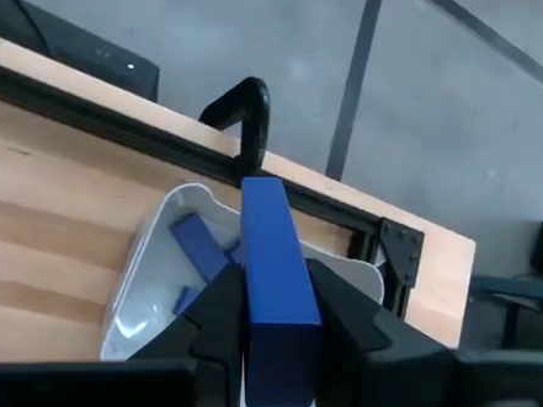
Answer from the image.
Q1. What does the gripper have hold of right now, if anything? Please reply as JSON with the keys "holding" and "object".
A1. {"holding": true, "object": "blue block"}

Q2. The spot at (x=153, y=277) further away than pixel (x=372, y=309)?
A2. yes

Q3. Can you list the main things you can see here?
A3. Blue blocks, white bin, wooden table, black metal rail, black handle-like bracket, grey floor

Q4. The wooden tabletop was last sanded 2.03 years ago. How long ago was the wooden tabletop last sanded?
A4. 2.03 years ago

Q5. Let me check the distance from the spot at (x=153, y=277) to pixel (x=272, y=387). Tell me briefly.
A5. It's about 26.3 cm.

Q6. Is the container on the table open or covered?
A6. It is open at the top, with no lid on it.

